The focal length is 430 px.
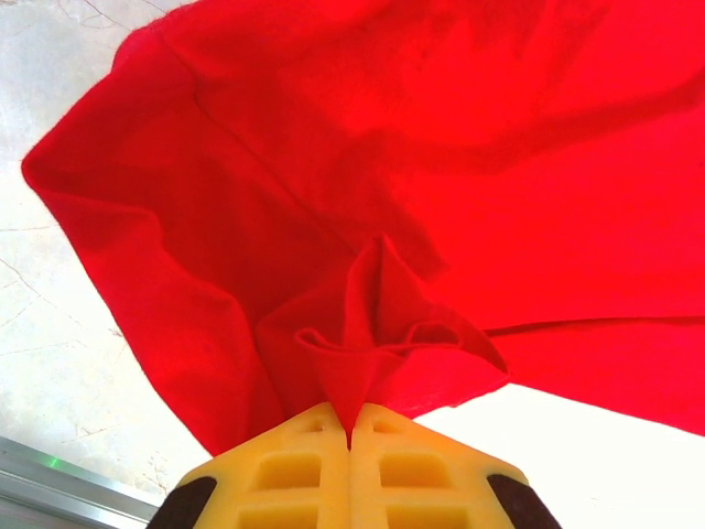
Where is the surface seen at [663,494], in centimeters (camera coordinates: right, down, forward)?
(18.2, 13.1, 24.5)

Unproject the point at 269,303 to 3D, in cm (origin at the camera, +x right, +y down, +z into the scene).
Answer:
(-2.8, 1.3, 15.5)

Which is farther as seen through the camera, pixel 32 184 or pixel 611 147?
pixel 611 147

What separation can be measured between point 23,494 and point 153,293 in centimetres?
12.3

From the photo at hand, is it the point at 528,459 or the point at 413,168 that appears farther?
the point at 528,459

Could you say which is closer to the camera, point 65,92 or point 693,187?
point 65,92

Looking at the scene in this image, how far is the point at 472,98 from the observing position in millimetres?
163

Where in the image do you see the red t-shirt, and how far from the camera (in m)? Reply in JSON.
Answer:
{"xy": [441, 165], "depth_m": 0.166}

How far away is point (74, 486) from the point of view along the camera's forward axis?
189 millimetres

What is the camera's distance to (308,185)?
156 millimetres

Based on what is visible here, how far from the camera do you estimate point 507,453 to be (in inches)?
8.37

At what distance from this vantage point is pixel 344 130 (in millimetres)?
155

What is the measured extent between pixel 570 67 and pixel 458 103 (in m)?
0.04

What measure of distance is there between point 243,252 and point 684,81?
0.18m

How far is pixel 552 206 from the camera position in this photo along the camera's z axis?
6.91 inches

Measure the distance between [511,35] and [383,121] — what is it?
57 mm

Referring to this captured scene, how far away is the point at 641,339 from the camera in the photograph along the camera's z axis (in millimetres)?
201

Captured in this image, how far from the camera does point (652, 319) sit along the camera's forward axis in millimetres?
200
